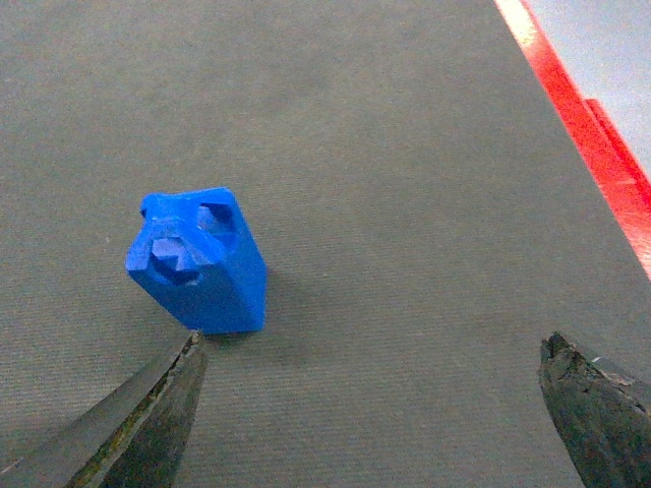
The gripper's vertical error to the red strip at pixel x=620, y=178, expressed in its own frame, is 32 millimeters down.
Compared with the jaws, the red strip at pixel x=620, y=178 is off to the right.
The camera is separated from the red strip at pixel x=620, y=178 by 296 millimeters.
